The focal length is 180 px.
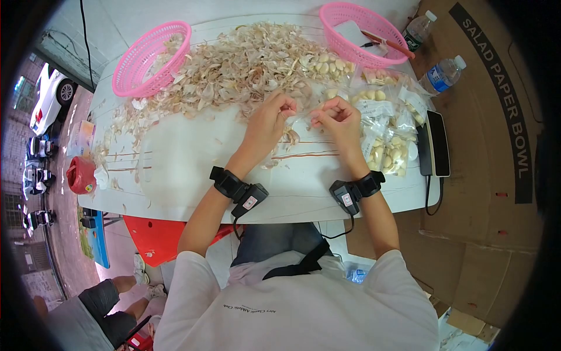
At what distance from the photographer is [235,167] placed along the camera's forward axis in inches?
11.22

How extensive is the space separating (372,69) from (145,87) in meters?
0.543

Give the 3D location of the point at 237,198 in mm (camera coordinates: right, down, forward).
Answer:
(-65, 39, 301)

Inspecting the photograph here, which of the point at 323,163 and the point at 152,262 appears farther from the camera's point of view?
the point at 152,262

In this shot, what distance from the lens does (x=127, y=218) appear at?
1.781 feet

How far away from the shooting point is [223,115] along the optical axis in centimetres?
35.0

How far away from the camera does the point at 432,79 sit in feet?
0.854

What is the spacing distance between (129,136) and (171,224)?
346 mm

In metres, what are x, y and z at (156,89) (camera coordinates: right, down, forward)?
(-0.287, -0.206, 0.324)

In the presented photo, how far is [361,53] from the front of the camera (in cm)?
30.1

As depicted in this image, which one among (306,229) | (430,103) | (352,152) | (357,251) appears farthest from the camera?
(357,251)

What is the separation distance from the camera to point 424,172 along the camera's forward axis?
331 millimetres

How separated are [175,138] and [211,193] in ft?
0.555

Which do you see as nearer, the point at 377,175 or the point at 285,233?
the point at 377,175

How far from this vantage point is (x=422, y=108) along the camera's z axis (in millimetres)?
279

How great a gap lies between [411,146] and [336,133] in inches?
9.31

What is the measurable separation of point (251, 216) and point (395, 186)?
32.5 cm

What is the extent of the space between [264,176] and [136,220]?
606mm

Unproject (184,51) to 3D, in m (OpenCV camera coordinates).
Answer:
(-0.214, -0.292, 0.305)

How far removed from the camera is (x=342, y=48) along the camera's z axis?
325 mm

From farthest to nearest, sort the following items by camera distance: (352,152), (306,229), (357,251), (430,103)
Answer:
(357,251) → (306,229) → (430,103) → (352,152)

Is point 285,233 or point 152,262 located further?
point 152,262

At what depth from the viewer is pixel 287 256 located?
1.457 ft
